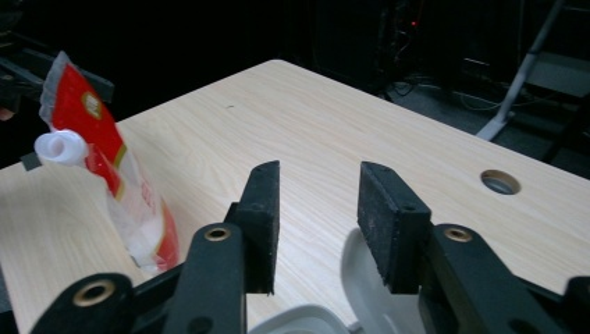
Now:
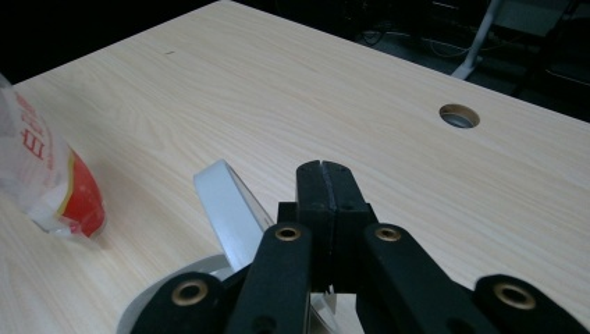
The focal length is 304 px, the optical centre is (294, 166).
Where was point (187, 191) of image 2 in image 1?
hidden
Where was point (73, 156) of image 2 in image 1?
[162, 203]
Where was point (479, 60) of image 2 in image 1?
[511, 115]
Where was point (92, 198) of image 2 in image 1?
[174, 239]
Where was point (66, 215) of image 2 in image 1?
[158, 253]
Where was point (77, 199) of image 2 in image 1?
[166, 241]
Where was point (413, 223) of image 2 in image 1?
hidden
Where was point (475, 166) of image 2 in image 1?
[518, 233]
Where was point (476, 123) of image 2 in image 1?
[517, 190]
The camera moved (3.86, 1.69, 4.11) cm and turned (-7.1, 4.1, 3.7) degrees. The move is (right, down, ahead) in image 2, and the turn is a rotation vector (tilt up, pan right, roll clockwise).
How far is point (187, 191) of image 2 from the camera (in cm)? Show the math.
Same point in image 1: hidden, so can't triangulate
Depth by eye ≈ 31.8 cm
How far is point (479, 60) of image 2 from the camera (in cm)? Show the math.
Same point in image 1: (511, 115)
Lens distortion: small
With the camera's turn undone = (511, 115) rotated by (7.1, -4.1, -3.7) degrees = (481, 65)
Shift in y = 65 - 60 = 5 px, too small to triangulate
Depth by eye ≈ 155.3 cm
